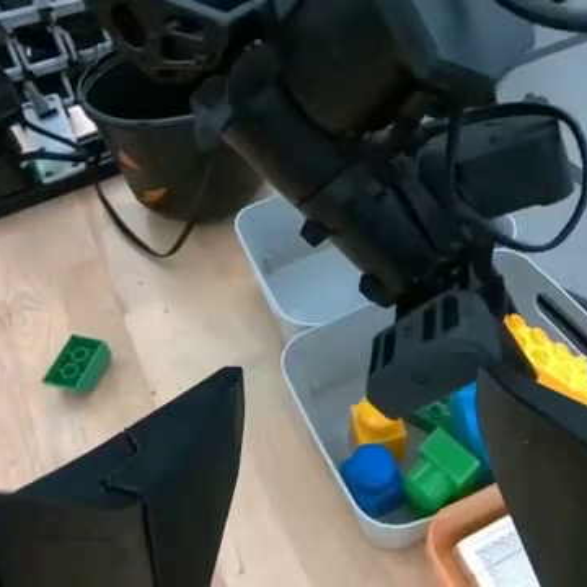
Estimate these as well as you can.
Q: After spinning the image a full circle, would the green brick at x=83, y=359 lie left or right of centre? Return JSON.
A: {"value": "left"}
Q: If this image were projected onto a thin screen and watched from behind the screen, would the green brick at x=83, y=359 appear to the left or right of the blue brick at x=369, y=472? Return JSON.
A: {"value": "right"}
